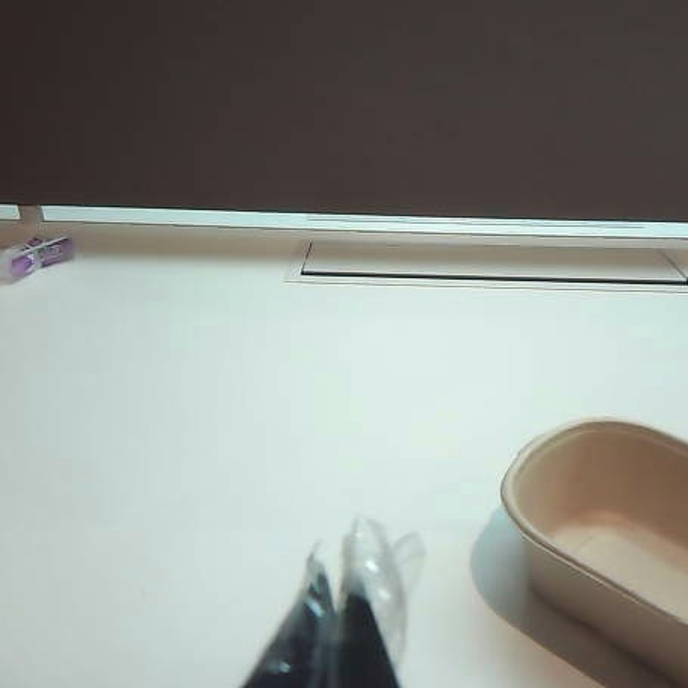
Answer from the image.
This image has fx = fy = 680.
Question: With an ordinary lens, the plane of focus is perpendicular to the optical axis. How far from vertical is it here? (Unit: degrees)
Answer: 28

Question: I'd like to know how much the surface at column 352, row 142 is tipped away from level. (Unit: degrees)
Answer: 86

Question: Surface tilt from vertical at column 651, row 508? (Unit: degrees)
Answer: 25

